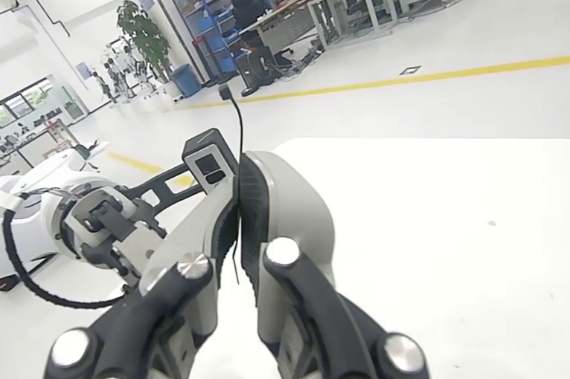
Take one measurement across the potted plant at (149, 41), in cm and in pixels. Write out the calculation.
True span ≈ 120.4 cm
Edges: (121, 4), (169, 68)
Apparent span = √((169 − 121)² + (68 − 4)²) = 80 px
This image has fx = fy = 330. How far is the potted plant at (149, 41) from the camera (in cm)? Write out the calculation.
Depth = focal length × true span / apparent span = 330 × 120.4 / 80 = 496.6 cm
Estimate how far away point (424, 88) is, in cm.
222.9
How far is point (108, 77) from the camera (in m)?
6.393
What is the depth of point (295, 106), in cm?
305.2
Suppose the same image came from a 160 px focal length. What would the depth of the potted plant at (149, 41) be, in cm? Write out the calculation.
Depth = focal length × true span / apparent span = 160 × 120.4 / 80 = 240.8 cm
